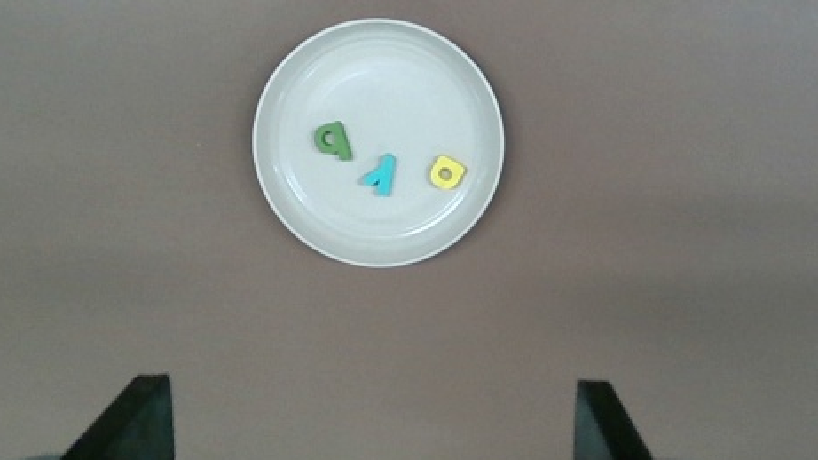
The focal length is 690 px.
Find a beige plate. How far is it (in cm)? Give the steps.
Location: (377, 71)
Edge pixels: (252, 142), (504, 142)
Size in pixels = 504 − 252 = 252 px
Physical size ≈ 20.0 cm
Depth = focal length × physical size / size in pixels = 690 × 20.0 / 252 = 54.8 cm
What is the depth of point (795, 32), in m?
0.55
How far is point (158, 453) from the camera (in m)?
0.14
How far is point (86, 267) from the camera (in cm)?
59.0
